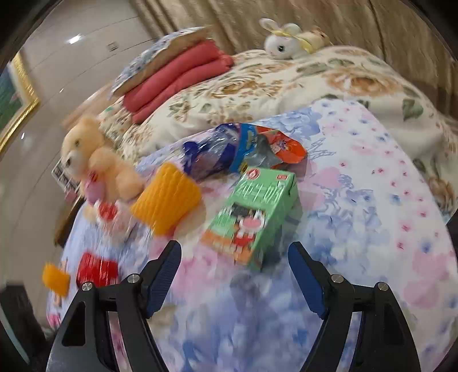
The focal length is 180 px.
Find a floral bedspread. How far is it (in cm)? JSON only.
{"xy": [371, 217], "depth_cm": 11.2}
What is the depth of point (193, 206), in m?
0.206
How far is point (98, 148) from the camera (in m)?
0.265
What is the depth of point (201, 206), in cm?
21.0
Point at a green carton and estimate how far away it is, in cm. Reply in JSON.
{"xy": [254, 211], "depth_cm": 13.3}
